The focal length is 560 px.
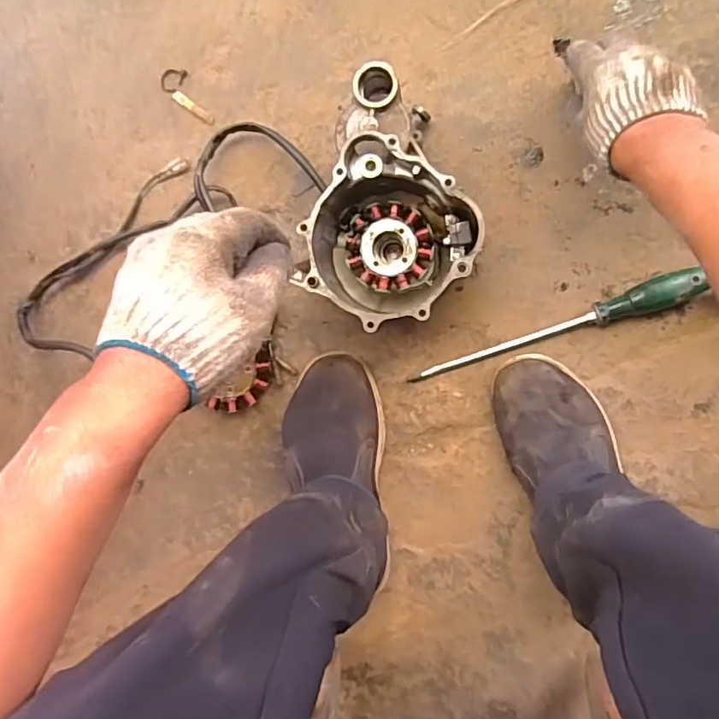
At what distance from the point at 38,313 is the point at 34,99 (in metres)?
0.23

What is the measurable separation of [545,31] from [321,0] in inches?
9.19

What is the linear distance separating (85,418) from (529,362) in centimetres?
40.7

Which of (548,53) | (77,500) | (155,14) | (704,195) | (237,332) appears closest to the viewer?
(77,500)

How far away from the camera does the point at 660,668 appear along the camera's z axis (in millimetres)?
232

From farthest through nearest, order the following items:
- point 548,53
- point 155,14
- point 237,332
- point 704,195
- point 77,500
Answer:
point 155,14 > point 548,53 > point 704,195 > point 237,332 > point 77,500

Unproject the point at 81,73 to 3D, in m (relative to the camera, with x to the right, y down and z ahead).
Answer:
(-0.300, -0.313, 0.626)

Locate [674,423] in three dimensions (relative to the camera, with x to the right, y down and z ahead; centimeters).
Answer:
(33.3, 6.7, 56.9)

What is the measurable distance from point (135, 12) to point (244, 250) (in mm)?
444

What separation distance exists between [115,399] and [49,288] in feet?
1.41

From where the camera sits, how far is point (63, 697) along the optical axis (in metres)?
0.25

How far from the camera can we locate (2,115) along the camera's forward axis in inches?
25.31

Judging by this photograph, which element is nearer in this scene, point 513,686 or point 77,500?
point 77,500

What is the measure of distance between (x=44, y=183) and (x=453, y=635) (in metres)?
0.67

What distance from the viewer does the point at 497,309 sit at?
0.58 m

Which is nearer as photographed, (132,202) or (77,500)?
(77,500)

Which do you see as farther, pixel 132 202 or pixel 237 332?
pixel 132 202

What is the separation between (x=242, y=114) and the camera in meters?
0.60

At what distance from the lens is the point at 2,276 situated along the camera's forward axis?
655 mm

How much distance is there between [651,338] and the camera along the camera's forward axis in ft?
1.84

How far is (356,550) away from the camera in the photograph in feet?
1.60

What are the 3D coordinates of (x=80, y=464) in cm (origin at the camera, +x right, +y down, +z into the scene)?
(-12.7, 4.8, 27.3)

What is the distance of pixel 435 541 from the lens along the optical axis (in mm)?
619
